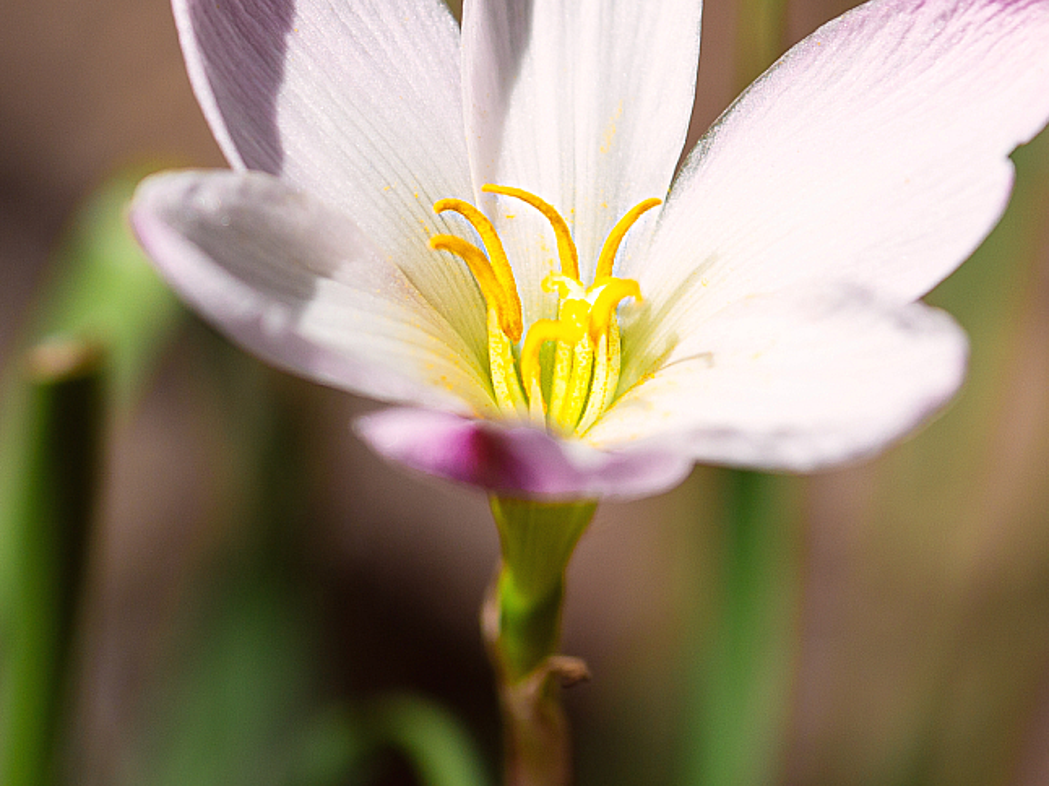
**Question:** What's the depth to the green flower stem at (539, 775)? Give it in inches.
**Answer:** 5.8

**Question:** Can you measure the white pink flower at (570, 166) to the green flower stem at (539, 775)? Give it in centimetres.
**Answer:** 4.1

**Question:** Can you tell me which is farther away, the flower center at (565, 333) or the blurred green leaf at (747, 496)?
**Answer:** blurred green leaf

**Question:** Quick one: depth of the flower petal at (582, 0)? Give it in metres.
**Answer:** 0.145

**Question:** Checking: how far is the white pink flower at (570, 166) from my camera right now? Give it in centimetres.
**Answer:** 14.7

